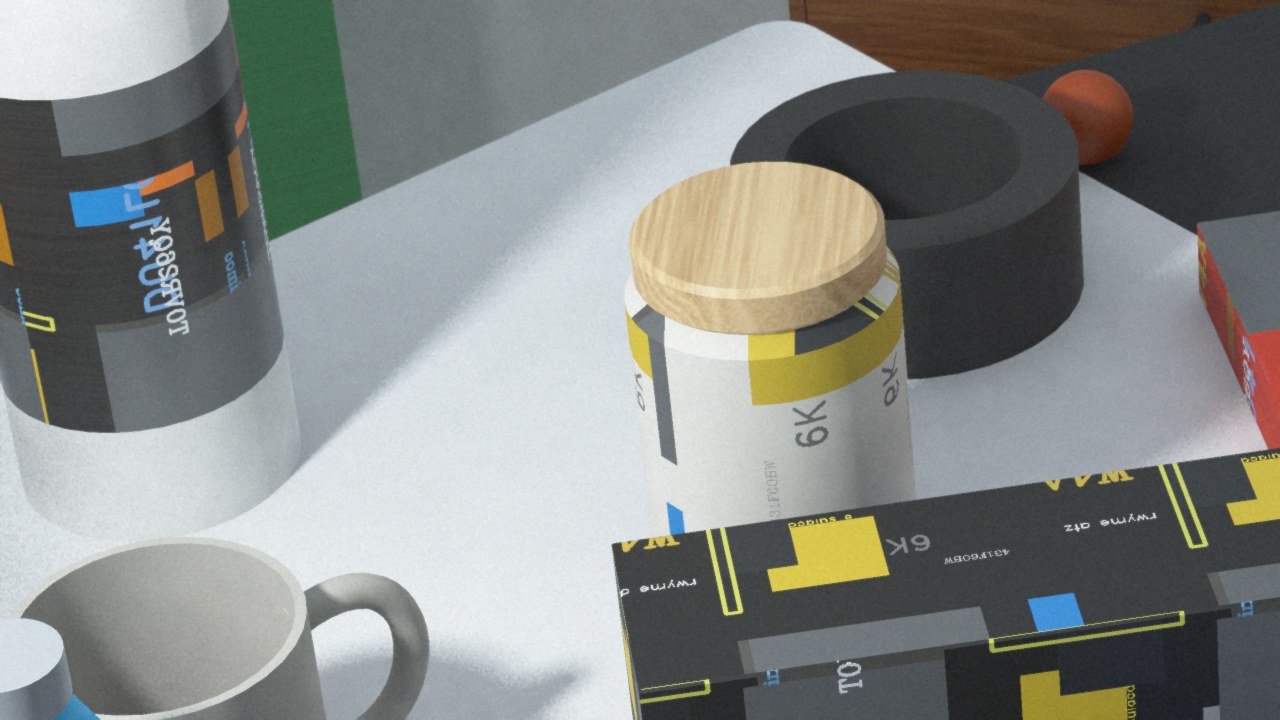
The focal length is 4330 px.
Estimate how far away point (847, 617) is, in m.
1.133
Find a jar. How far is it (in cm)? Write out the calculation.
Pixel: (767, 349)
Edge pixels: (747, 163), (788, 517)
Apparent size = √((788 - 747)² + (517 - 163)²) = 356 px
True size ≈ 10.3 cm
Distance from the camera = focal length · true size / apparent size = 4330 · 10.3 / 356 = 125.3 cm
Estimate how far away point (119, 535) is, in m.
1.320
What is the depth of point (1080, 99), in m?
1.432
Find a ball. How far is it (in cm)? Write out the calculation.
Pixel: (1093, 113)
Edge pixels: (1072, 72), (1115, 153)
Apparent size = √((1115 - 1072)² + (153 - 72)²) = 92 px
True size ≈ 3.1 cm
Distance from the camera = focal length · true size / apparent size = 4330 · 3.1 / 92 = 145.9 cm
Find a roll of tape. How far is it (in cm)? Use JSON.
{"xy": [941, 163], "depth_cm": 141.6}
